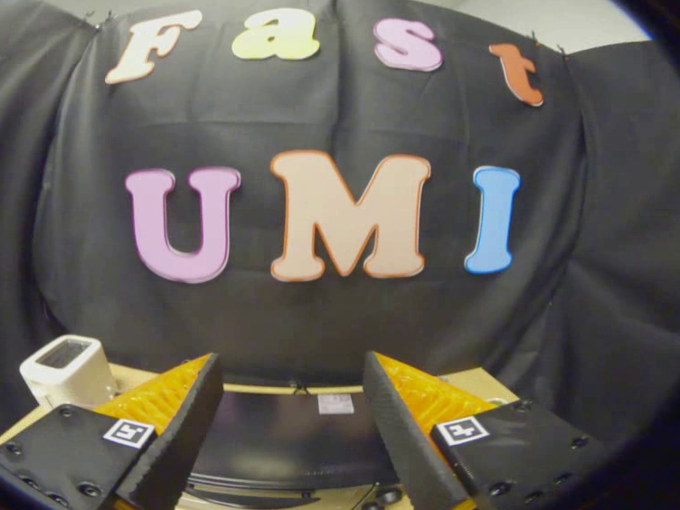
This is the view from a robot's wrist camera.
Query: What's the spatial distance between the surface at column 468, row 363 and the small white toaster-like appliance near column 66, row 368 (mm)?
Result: 1022 millimeters
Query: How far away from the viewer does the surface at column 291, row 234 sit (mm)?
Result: 647 millimeters
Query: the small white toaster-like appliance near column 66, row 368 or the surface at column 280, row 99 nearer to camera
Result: the small white toaster-like appliance near column 66, row 368
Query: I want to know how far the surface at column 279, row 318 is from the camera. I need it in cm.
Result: 69.0 centimeters
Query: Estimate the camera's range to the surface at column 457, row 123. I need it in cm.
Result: 67.6 centimeters
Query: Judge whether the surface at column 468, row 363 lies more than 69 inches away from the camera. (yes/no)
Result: no
